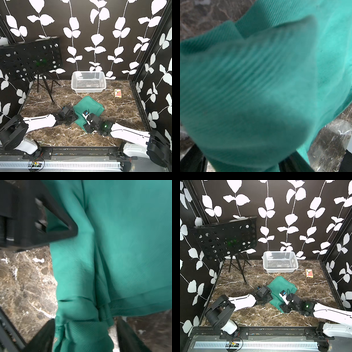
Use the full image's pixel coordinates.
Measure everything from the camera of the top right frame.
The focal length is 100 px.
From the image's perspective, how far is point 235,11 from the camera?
87 mm

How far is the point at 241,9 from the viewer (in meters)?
0.091

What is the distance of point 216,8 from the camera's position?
0.077 metres

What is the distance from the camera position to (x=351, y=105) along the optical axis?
42.0 cm

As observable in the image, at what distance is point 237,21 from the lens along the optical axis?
90mm

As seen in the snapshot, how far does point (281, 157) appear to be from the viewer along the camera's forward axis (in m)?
0.088

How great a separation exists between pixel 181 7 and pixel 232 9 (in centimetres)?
4.0

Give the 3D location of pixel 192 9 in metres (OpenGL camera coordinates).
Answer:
(-0.054, 0.054, -0.065)

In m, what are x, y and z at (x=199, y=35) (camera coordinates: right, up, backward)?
(-0.052, 0.038, -0.072)

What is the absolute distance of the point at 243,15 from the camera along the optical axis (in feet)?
0.303

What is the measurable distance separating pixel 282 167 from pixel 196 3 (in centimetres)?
13.8

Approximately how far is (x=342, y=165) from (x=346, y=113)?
13.25 inches

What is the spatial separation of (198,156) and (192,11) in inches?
3.97

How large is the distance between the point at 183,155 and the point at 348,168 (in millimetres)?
724

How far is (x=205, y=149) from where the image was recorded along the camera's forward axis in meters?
0.070

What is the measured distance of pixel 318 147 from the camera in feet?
1.004

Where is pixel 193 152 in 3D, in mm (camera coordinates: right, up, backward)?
(-51, -44, -65)
